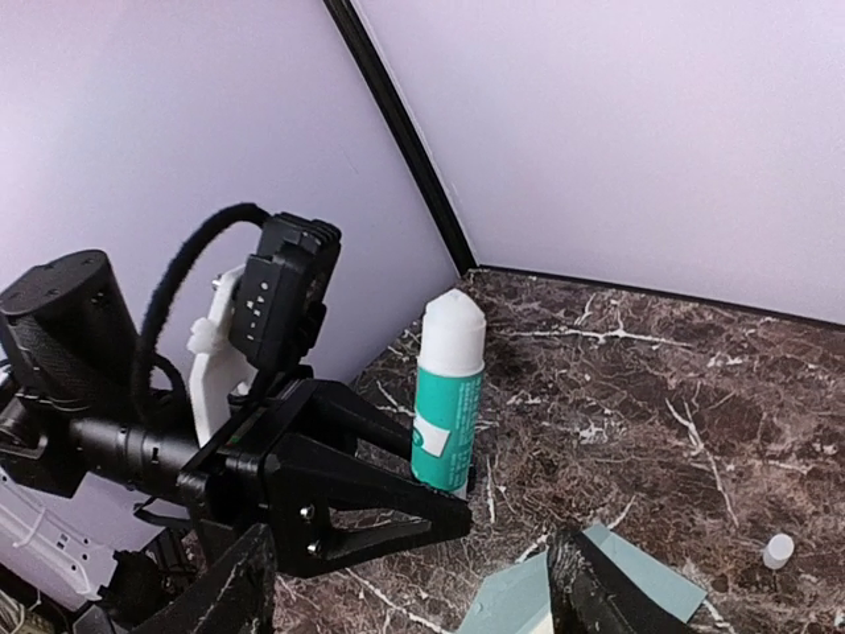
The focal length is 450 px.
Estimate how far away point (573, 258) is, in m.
0.691
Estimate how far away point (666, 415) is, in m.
0.424
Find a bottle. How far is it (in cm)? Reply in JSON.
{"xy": [450, 362], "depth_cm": 14.7}
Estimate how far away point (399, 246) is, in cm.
81.0
